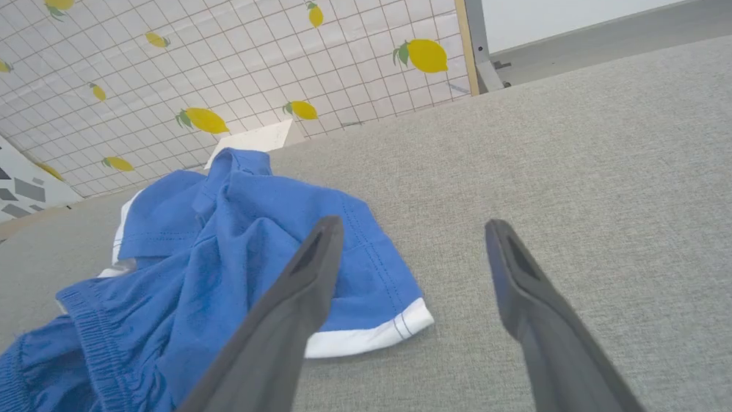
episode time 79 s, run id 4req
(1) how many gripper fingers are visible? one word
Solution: Two
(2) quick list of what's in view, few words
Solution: Blue garment, gripper fingers, grey surface, lemon-print grid backdrop
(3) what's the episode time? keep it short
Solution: 79 s
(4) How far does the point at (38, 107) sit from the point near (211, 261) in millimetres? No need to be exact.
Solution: ~1087 millimeters.
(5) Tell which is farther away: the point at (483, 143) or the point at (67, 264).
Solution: The point at (67, 264).
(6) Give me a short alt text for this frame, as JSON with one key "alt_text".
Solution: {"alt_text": "Crumpled blue and white garment on a grey surface, seen between two dark gripper fingers"}
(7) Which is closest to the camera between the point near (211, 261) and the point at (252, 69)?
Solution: The point near (211, 261).
